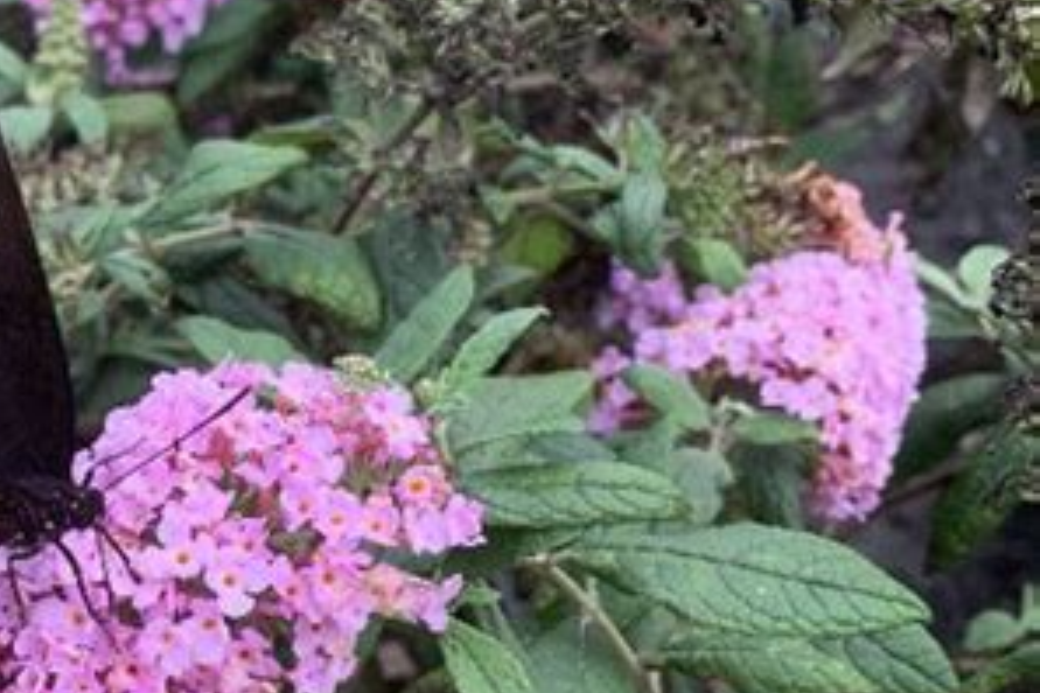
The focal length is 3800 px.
the green leaf located at 754,579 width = 0.6 in.
the green leaf located at 754,579 maximum length = 2.0 in.
